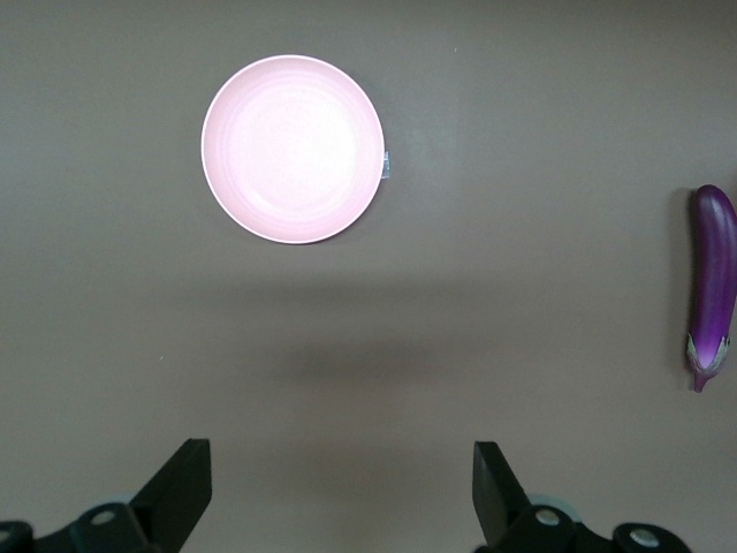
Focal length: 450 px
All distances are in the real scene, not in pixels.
<question>Between the point at column 171, row 328 and the point at column 587, row 452, what's the distance? Spell it out.</question>
<answer>twenty-one inches</answer>
<question>How far from the camera would you say the point at column 476, row 381 is? Spell it out.</question>
<answer>twenty-two inches</answer>
<question>How far is the point at column 651, row 163 from where the picture was taken? Spell it out.</question>
<answer>twenty inches</answer>
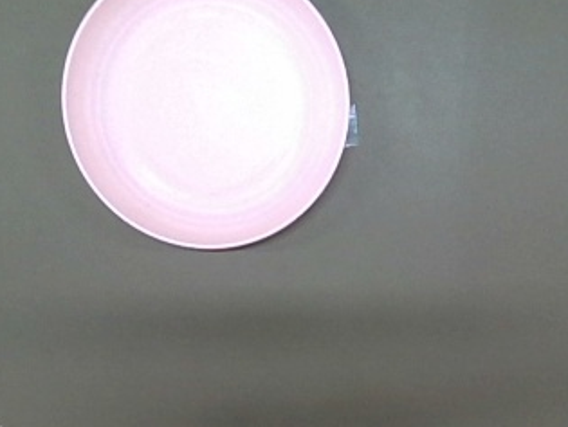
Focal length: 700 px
<question>Between the point at column 395, row 168 and the point at column 536, row 45, what's the distance? Spell it out.</question>
<answer>five inches</answer>
<question>How far from the camera would you say the point at column 44, row 186 is? Spell it out.</question>
<answer>twenty-one inches</answer>
<question>How far is the point at column 395, row 168 from where the picture was taken? Spell it out.</question>
<answer>twenty inches</answer>
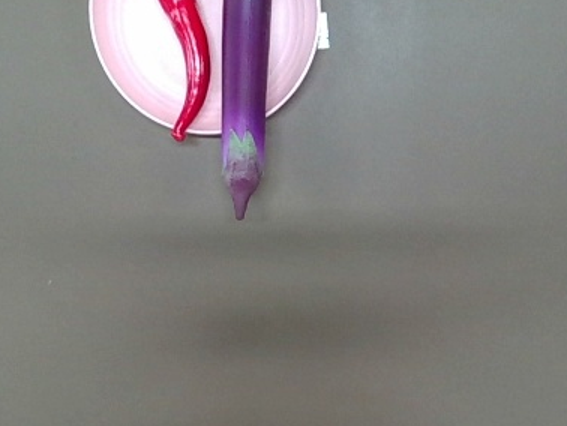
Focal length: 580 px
<question>Between the point at column 462, row 8 and the point at column 65, row 281, what's the distance? Spell it out.</question>
<answer>eighteen inches</answer>
<question>How far from the camera would you say the point at column 152, row 425 is? Spell it out.</question>
<answer>twenty-three inches</answer>
<question>How far is the point at column 273, row 212 from where the picture was taken? Spell it out.</question>
<answer>twenty-two inches</answer>
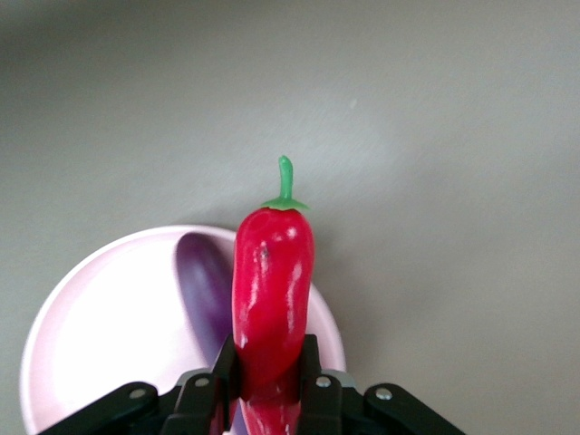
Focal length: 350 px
<question>Between the point at column 300, row 163 and the point at column 442, row 248, what's the distance? Spell it out.</question>
<answer>five inches</answer>
<question>How far from the camera would you say the point at column 300, row 163 is? Spell it out.</question>
<answer>ten inches</answer>
<question>How far is the point at column 59, row 298 from where the picture was taken? Spell it out.</question>
<answer>nine inches</answer>
